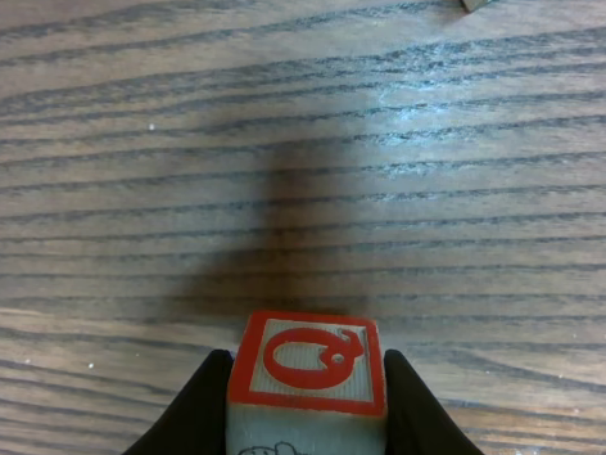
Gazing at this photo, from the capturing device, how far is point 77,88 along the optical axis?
0.364 ft

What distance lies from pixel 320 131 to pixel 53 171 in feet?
0.24

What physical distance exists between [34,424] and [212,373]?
8.2 cm

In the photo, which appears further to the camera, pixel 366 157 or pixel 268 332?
pixel 366 157

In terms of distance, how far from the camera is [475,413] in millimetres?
119

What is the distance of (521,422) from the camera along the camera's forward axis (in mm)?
119

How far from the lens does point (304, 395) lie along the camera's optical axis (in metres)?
0.07

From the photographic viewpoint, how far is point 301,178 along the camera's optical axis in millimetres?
112

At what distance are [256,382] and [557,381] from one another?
0.09 metres

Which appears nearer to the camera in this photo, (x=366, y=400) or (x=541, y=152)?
(x=366, y=400)

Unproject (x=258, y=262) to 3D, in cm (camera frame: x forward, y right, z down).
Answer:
(11.5, -1.2, 1.0)

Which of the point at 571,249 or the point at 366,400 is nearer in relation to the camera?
the point at 366,400

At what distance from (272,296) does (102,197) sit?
55 mm

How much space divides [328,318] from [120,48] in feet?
0.29

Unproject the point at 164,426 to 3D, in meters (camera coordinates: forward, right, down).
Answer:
(0.064, -0.022, 0.031)

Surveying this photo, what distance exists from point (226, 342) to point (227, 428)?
4.5 centimetres

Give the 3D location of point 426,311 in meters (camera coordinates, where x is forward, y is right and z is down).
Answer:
(0.116, 0.034, 0.023)

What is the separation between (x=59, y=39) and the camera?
10.9 cm

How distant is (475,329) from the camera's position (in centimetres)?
11.6

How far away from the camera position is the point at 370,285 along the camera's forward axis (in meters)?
0.12

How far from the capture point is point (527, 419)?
119 millimetres
